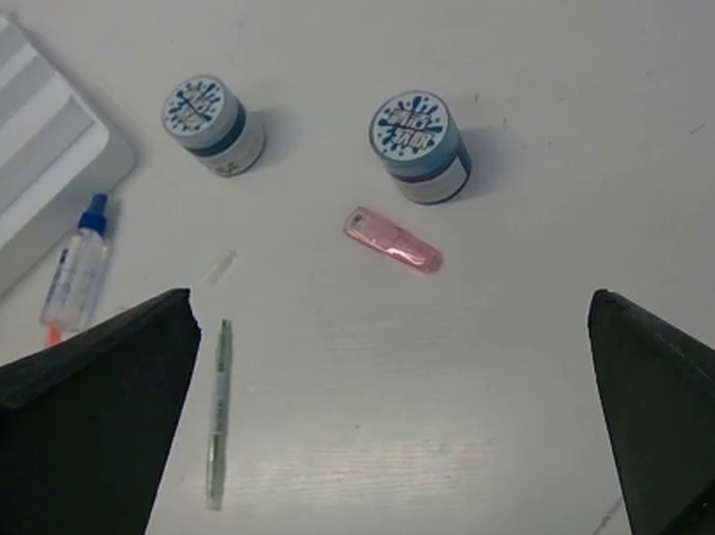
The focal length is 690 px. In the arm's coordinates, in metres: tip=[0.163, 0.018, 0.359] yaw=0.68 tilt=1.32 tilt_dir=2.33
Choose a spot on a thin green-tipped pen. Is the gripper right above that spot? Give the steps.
Thin green-tipped pen: at (217, 434)
Spot straight below the gripper: (569, 463)
Offset right in the picture: about -0.265 m
Offset up in the picture: about 0.027 m
Picture right, in the arm's axes = (cos(yaw), sin(yaw)) = (cos(0.68), sin(0.68)) = (0.778, 0.629)
Picture up, in the arm's axes = (-sin(yaw), cos(yaw)) = (-0.629, 0.778)
Move = offset right * picture right + offset up * picture up = -0.265 * (0.778, 0.629) + 0.027 * (-0.629, 0.778) = (-0.223, -0.146) m
New position = tip + move = (0.163, 0.018) + (-0.223, -0.146) = (-0.060, -0.128) m
Distance to move = sqrt((-0.223)^2 + (-0.146)^2) = 0.267 m
Lined up (within 0.02 m)? 0.267 >= 0.02, so no
